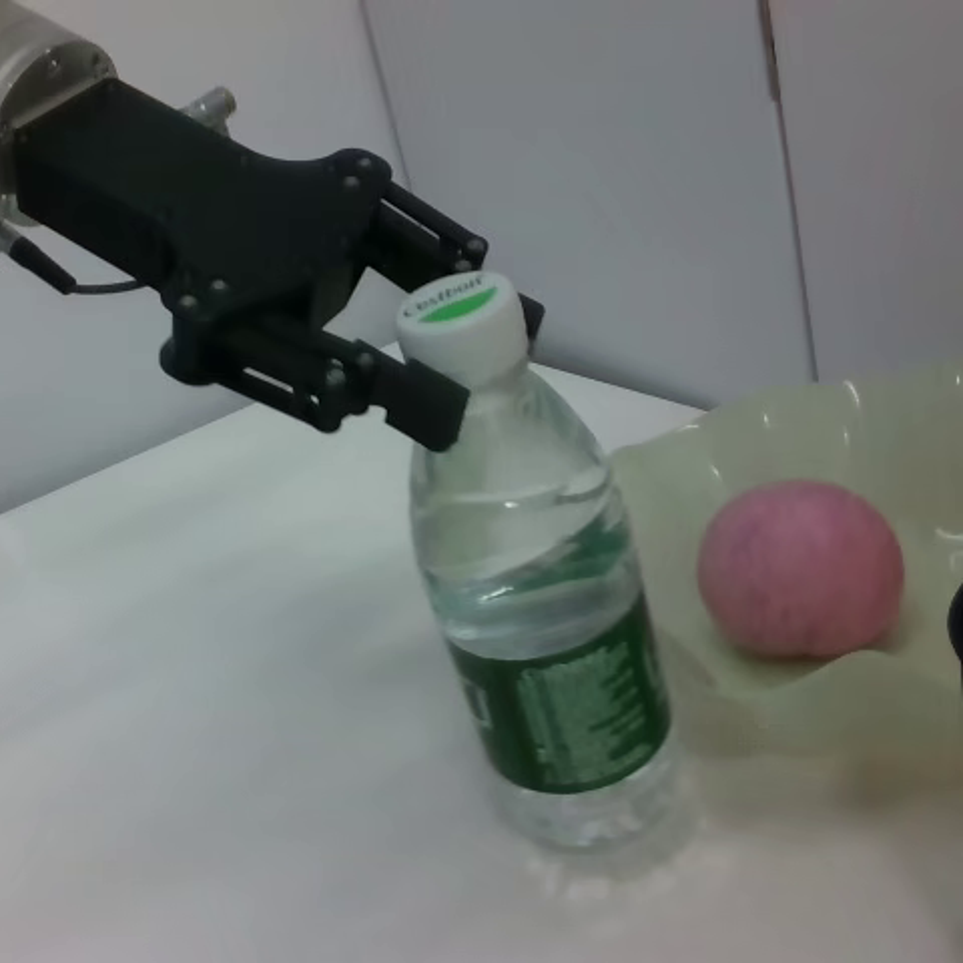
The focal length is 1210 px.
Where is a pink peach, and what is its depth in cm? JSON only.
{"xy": [799, 568], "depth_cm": 40.0}
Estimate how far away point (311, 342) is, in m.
0.30
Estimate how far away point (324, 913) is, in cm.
39.3
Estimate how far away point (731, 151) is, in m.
0.56
